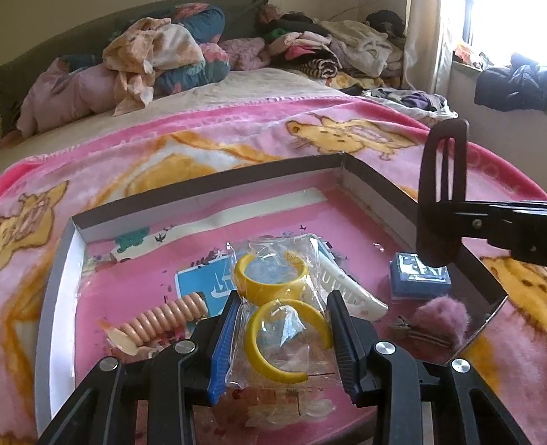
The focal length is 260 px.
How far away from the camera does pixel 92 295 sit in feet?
0.569

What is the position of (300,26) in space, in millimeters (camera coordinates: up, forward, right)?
(1238, 1302, 154)

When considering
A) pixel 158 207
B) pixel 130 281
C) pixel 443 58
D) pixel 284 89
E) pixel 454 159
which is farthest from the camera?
pixel 443 58

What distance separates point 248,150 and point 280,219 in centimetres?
17.7

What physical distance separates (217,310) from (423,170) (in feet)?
0.543

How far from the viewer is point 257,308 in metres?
0.109

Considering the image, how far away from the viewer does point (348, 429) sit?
0.080m

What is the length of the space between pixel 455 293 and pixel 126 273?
271 millimetres

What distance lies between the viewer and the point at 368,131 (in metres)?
0.448

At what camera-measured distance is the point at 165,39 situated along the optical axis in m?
0.768

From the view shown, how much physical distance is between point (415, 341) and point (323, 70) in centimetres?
149.3

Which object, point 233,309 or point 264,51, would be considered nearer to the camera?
point 233,309

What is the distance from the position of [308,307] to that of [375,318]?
5.8 centimetres

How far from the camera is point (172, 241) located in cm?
22.2

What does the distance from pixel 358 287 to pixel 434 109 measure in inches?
54.82

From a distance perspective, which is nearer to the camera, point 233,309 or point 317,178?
point 233,309

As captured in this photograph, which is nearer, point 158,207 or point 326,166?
point 158,207

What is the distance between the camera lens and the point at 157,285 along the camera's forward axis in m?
0.184

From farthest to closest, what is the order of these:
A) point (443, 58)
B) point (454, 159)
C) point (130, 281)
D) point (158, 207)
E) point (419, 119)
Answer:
point (443, 58) > point (419, 119) > point (158, 207) > point (130, 281) > point (454, 159)

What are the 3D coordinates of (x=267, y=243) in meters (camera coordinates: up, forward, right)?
(-0.011, 0.142, -0.003)

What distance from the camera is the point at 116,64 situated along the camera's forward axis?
0.748 meters

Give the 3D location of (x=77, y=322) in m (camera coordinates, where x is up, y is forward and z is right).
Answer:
(-0.076, 0.152, -0.157)

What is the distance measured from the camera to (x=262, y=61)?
4.498 ft
